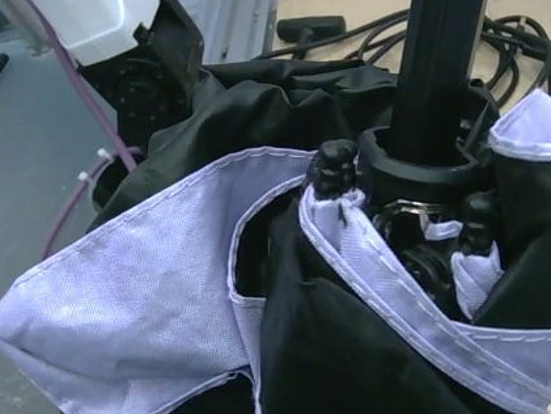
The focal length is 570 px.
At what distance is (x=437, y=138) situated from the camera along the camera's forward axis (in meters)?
0.079

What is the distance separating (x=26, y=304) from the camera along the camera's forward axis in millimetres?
90

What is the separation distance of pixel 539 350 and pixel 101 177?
528mm

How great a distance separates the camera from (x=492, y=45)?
1.634 feet

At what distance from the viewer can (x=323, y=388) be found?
0.072m

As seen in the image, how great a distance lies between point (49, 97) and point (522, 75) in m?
0.514

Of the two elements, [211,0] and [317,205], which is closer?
[317,205]

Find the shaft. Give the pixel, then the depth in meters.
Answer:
(450, 11), 0.072 meters

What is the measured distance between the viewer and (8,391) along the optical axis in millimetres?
450

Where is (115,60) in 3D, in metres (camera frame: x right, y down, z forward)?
(-0.107, -0.100, 0.413)

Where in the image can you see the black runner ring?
(424, 161)

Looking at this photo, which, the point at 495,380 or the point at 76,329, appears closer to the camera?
the point at 495,380

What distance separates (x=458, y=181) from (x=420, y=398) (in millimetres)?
29

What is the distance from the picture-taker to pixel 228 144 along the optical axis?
92 millimetres

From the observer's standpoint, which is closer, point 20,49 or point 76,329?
point 76,329

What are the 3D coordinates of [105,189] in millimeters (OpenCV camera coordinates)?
(-150, -16, 544)

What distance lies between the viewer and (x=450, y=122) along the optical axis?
0.258 feet

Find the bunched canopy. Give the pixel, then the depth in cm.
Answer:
(386,339), 6.8 cm

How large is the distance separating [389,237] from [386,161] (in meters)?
0.011

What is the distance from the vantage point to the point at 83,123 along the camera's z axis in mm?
634
